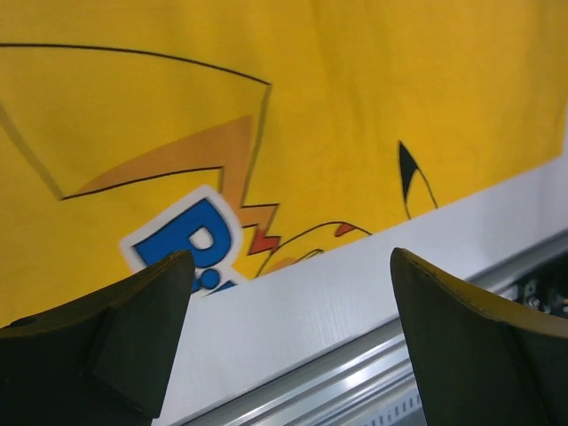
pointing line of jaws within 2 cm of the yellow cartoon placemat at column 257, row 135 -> Nope
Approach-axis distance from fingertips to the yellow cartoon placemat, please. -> Approximately 12.2 cm
